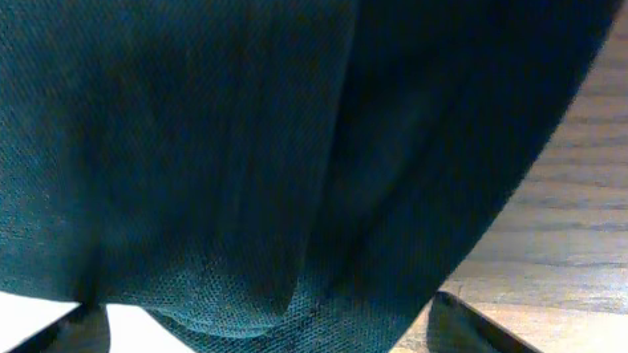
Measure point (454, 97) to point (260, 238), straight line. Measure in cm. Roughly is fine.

About 5 cm.

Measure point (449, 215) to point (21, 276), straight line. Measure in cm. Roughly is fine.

About 10 cm.

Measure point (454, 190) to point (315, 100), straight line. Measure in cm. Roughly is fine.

About 4 cm.

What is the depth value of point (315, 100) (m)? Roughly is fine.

About 0.09 m.

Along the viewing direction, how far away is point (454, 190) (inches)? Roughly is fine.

About 4 in.

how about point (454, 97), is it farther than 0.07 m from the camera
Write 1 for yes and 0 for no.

1

